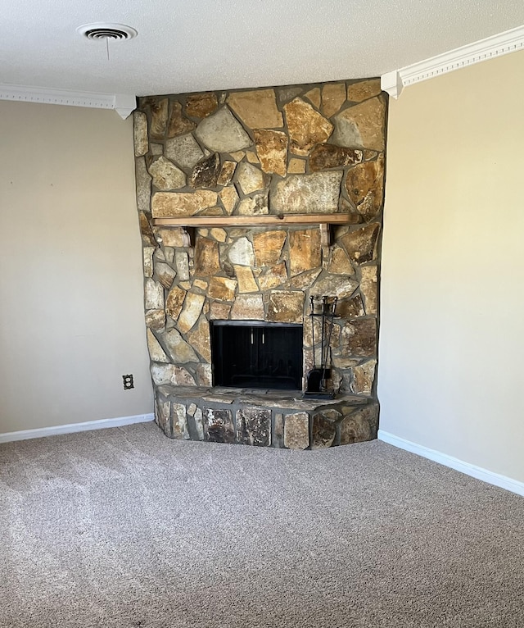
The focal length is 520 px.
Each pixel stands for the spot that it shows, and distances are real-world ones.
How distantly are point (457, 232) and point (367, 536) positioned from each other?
1.69 metres

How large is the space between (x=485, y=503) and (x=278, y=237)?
1968 millimetres

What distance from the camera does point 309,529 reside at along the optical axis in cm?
242

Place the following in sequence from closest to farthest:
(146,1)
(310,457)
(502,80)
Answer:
(146,1), (502,80), (310,457)

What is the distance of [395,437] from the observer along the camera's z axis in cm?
341

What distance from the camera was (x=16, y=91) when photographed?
3.29 metres

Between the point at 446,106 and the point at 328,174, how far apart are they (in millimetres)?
787

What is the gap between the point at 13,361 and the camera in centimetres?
351

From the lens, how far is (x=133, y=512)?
2.58 m

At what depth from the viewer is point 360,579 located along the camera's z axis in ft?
6.75

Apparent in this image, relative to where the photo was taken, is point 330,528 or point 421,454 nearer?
point 330,528

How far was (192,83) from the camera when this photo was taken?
3.26 metres

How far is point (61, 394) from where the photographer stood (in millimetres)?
3662

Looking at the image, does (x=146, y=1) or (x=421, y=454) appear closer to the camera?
(x=146, y=1)

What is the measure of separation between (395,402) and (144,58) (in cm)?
254

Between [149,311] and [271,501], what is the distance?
1721mm

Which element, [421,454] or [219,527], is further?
[421,454]

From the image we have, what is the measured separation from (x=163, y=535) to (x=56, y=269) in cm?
200

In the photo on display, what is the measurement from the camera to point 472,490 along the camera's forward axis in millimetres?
2789

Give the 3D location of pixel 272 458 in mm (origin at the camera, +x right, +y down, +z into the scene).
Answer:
(63, 891, 3219)

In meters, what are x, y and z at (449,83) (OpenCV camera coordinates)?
(1.04, -1.28, 2.90)

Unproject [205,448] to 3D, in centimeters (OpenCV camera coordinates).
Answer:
(-36, 87, 337)

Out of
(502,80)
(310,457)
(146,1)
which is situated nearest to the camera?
(146,1)
